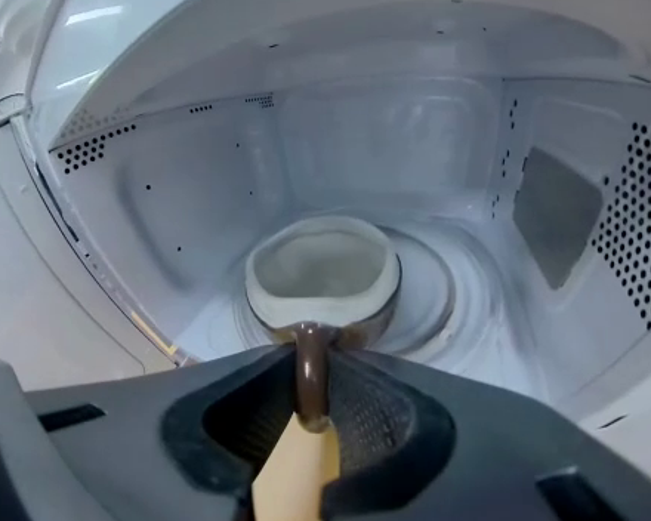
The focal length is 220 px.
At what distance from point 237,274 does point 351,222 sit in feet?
0.50

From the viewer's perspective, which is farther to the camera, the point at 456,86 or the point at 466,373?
the point at 456,86

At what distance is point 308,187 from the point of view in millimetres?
326

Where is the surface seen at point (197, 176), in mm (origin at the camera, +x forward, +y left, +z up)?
(182, 121, 77)

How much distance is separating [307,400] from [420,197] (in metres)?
0.28

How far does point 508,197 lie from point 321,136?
0.774 feet

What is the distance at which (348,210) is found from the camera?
0.32 meters

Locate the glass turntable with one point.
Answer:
[446, 290]

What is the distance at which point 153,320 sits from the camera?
0.16 meters

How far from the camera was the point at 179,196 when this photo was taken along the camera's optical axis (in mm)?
166

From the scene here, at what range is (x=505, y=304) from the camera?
6.52 inches

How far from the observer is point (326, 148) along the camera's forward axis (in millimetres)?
285

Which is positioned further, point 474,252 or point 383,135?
point 383,135

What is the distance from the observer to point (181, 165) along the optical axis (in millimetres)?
161

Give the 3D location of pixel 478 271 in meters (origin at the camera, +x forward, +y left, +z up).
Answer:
(0.200, -0.153, -0.014)

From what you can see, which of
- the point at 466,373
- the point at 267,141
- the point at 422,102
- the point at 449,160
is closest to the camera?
the point at 466,373

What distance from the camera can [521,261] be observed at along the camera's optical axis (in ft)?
0.50

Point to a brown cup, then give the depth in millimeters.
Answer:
[321,276], 160 millimeters

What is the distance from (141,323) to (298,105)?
1.001ft
